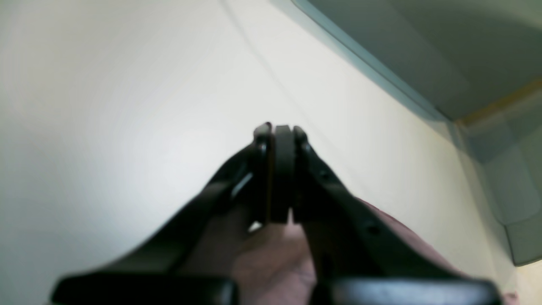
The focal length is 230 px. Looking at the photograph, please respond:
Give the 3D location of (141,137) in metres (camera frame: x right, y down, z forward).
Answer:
(-0.120, -0.016, 0.205)

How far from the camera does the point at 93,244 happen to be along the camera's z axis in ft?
0.51

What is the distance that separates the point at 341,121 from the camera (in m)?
0.38

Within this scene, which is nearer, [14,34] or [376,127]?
[14,34]

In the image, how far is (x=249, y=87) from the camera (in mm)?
308

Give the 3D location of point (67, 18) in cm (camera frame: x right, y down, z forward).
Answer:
(-20.5, -13.5, 22.3)

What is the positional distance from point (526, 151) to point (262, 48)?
2.369 feet

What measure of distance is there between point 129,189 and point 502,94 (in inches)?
34.70

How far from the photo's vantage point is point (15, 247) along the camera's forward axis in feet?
0.44

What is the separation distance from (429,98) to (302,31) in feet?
1.48

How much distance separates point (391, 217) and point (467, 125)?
644mm

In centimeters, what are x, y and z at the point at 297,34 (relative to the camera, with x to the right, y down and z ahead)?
(4.3, -23.5, 44.6)

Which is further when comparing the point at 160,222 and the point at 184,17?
the point at 184,17

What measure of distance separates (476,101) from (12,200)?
91.7 centimetres

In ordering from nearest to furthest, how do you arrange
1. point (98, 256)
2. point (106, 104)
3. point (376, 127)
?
point (98, 256)
point (106, 104)
point (376, 127)

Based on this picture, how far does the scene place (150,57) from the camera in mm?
251

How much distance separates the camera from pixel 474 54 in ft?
1.82

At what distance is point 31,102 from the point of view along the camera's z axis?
17.4 centimetres

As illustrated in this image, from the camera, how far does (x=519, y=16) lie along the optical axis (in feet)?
1.57

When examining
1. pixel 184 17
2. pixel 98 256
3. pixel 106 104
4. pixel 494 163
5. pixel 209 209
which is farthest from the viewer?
pixel 494 163

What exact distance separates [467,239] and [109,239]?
0.55 metres

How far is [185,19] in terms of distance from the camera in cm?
30.6

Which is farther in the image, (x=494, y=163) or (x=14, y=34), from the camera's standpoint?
(x=494, y=163)
